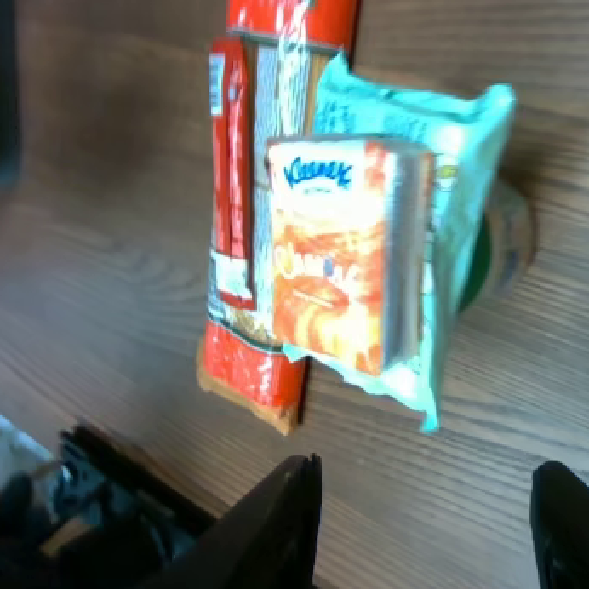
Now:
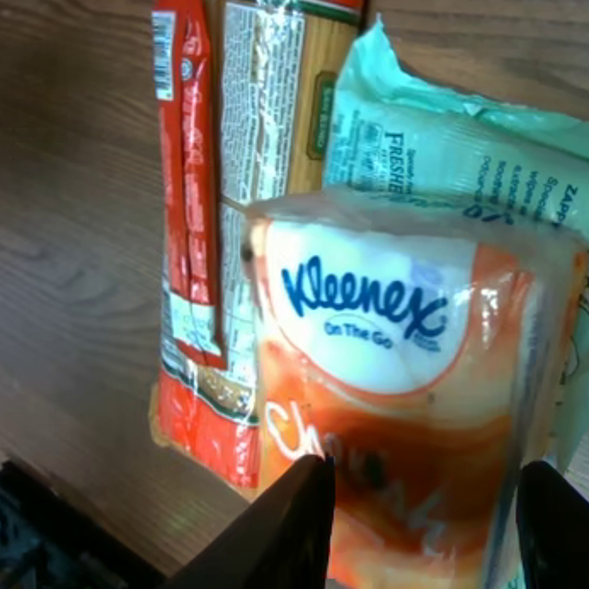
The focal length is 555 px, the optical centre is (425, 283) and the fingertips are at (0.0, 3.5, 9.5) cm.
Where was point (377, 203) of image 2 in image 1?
[331, 137]
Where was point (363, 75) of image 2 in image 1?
[331, 79]
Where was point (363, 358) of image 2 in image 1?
[319, 202]
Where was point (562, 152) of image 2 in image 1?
[425, 109]
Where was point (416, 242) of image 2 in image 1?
[342, 142]
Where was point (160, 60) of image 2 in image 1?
[214, 87]
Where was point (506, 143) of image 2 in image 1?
[397, 105]
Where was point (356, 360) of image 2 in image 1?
[316, 203]
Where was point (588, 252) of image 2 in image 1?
[434, 155]
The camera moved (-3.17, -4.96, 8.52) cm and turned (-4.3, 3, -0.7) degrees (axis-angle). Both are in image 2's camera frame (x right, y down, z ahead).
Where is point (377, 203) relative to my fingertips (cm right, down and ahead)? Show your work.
Same point in image 1: (331, 137)
Lens distortion: small
Without the rotation = (331, 137) rotated by (4.3, -3, 0.7) degrees = (300, 88)
Disparity in y = 88 - 203 = -115 px
Pixels from centre = 88 - 283 = -195 px
Depth = (focal length · move down - pixels from centre · move ahead) / disparity = (555 · (-4.96) - (-195) · 8.52) / (-115) = (-2752.8 - (-1661.4)) / (-115) = -1091.4 / (-115) = 9.5 cm
Right of the camera = (x - centre x) · depth / focal length = (377 - 425) · 9.5 / 555 = -0.8 cm
Down from the camera = (y - centre y) · depth / focal length = (203 - 283) · 9.5 / 555 = -1.4 cm
From the fingertips = (right, down, depth) - fingertips = (-0.8, -1.4, 9.5) - (0.0, 3.5, 9.5) = (-0.8, -4.9, 0.0) cm
Between the fingers? no
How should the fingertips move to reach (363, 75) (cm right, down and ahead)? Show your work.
Same point in image 1: (331, 79)
Lens distortion: small
Without the rotation = (331, 79) rotated by (4.3, -3, 0.7) degrees = (300, 26)
Disparity in x = 300 - 363 = -63 px
Pixels from centre = 300 - 425 = -125 px
Depth = (focal length · move right - pixels from centre · move ahead) / disparity = (555 · (-3.17) - (-125) · 8.52) / (-63) = (-1759.35 - (-1065)) / (-63) = -694.35 / (-63) = 11.0 cm
Right of the camera = (x - centre x) · depth / focal length = (363 - 425) · 11.0 / 555 = -1.2 cm
Down from the camera = (y - centre y) · depth / focal length = (75 - 283) · 11.0 / 555 = -4.1 cm
From the fingertips = (right, down, depth) - fingertips = (-1.2, -4.1, 11.0) - (0.0, 3.5, 9.5) = (-1.2, -7.6, 1.5) cm
Between the fingers? no
